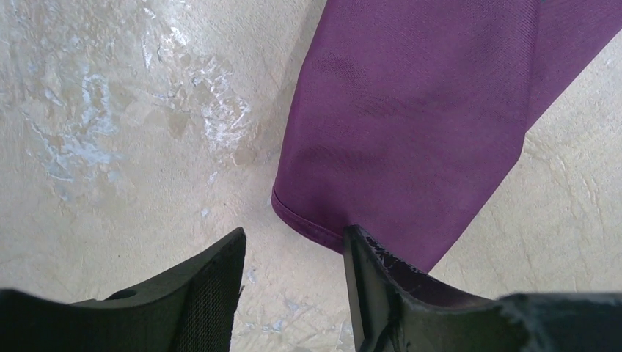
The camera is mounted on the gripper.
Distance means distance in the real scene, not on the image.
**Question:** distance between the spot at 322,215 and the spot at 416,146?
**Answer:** Roughly 2.1 in

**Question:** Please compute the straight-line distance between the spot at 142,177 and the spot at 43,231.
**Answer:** Roughly 3.0 in

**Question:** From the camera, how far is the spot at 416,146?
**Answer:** Roughly 5.7 in

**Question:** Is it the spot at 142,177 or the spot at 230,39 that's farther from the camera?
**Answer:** The spot at 142,177

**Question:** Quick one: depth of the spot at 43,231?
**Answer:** Roughly 7.3 in

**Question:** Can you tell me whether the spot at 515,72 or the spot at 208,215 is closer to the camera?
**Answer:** The spot at 515,72

